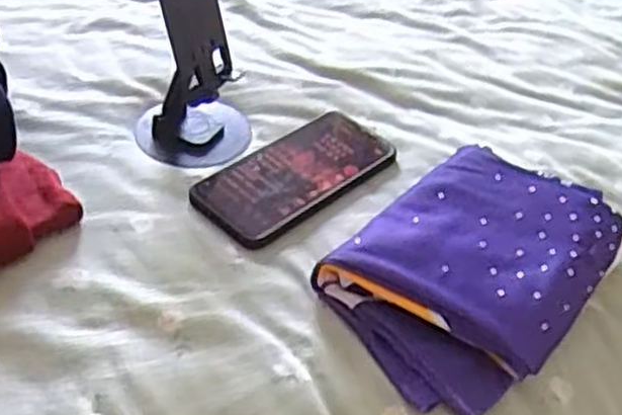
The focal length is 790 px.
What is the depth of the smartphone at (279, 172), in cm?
61.9
